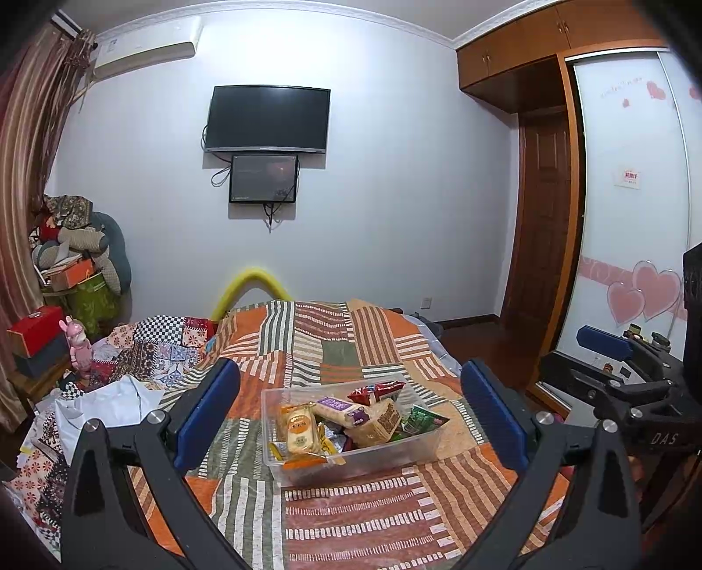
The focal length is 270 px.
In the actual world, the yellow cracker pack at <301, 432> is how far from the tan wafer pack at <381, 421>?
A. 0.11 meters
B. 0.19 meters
A
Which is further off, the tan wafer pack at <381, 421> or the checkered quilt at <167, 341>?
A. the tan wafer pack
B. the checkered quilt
B
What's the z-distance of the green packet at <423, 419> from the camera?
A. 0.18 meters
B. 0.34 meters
B
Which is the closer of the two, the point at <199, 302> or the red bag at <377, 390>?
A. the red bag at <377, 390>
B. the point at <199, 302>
A
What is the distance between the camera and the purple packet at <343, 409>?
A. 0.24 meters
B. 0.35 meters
B
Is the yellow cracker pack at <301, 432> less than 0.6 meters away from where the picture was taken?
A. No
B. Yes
B
